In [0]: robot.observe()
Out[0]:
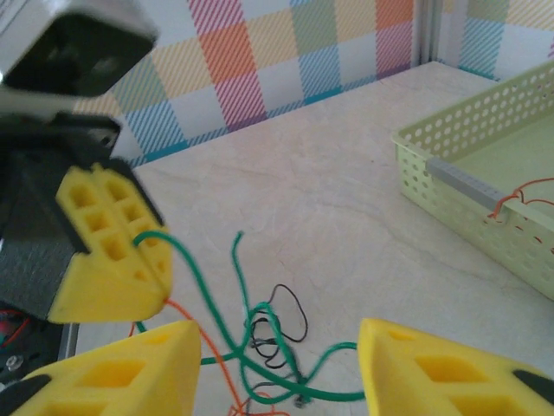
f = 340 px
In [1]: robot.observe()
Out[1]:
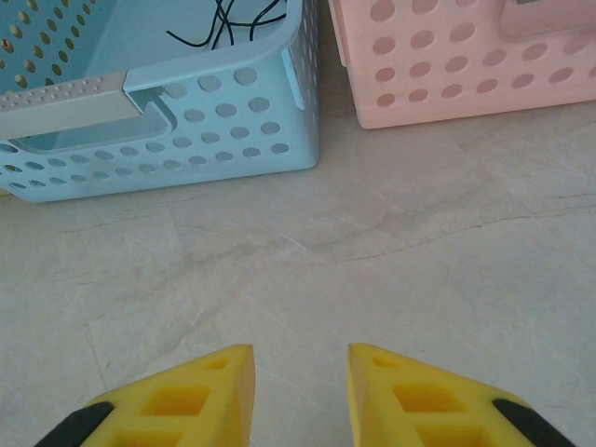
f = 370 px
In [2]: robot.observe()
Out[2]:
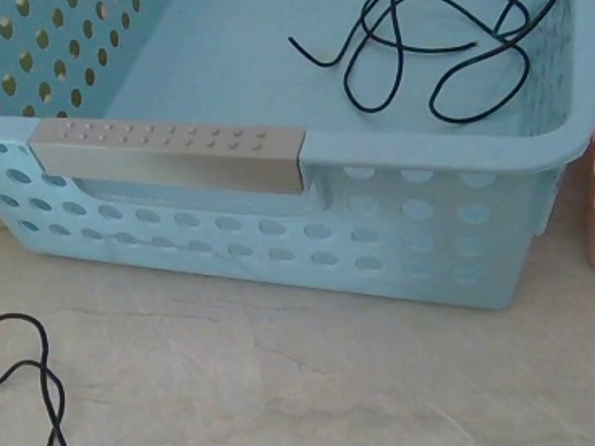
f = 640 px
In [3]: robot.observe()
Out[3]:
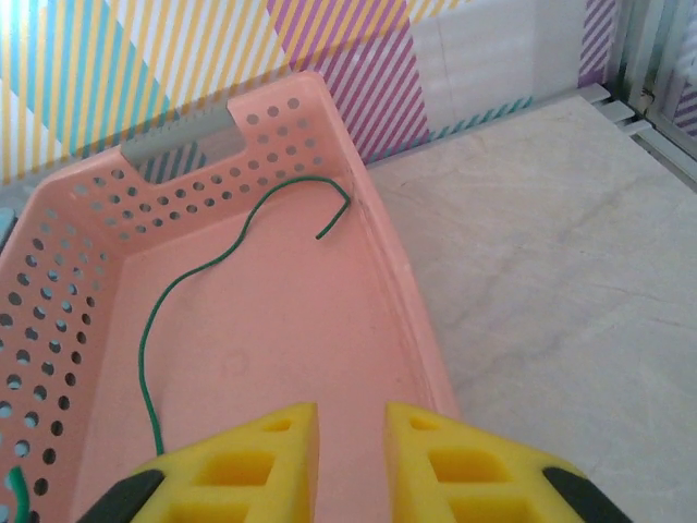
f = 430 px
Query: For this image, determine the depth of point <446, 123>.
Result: 35.3 cm
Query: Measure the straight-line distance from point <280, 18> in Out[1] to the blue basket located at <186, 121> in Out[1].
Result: 15.2 cm
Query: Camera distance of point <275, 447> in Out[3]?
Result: 7.1 cm
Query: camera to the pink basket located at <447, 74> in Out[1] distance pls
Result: 15.7 cm
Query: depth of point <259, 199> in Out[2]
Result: 18.6 cm
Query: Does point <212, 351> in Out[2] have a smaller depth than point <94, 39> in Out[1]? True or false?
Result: True
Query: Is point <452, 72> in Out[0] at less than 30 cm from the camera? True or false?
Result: False
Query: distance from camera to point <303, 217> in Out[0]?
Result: 42.0 cm
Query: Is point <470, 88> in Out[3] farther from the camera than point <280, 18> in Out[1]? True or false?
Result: True
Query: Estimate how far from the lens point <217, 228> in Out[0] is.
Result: 43.8 cm
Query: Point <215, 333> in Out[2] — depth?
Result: 22.4 cm
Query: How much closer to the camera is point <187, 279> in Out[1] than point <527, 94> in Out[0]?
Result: 24.6 cm
